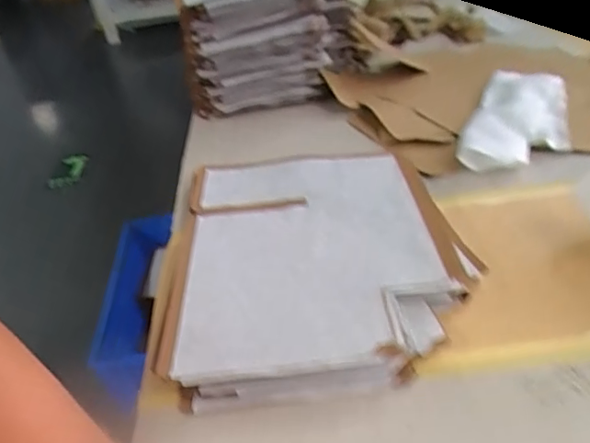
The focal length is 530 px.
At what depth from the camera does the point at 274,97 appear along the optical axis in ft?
2.05

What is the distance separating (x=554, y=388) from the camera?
0.979ft

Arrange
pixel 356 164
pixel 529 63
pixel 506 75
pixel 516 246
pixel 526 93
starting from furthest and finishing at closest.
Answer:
1. pixel 529 63
2. pixel 506 75
3. pixel 526 93
4. pixel 356 164
5. pixel 516 246

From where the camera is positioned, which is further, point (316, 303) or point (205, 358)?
point (316, 303)

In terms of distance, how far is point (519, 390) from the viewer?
0.980ft

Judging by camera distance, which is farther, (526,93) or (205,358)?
(526,93)

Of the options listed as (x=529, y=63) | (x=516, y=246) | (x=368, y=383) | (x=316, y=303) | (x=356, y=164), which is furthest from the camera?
(x=529, y=63)

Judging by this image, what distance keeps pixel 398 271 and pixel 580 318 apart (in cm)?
11.6

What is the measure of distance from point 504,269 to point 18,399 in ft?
1.03

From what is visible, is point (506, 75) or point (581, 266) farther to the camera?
point (506, 75)

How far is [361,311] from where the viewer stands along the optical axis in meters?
0.34

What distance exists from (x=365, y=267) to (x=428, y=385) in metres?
0.09

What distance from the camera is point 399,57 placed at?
0.75 meters

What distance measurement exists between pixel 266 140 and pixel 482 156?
0.28 meters

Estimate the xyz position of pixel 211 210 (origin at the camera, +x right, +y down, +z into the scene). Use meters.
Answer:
(-0.071, -0.009, 0.447)

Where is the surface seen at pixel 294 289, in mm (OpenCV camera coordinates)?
(0, 47, 366)

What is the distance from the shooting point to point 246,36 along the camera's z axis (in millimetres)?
568

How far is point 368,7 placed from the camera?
2.500ft

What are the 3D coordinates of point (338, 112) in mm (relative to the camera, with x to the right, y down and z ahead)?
(51, -127, 611)

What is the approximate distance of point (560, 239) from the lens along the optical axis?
1.322 feet

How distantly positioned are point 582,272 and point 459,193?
0.12 m

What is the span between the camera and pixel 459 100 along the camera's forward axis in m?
0.71

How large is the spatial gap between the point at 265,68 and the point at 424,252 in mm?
335
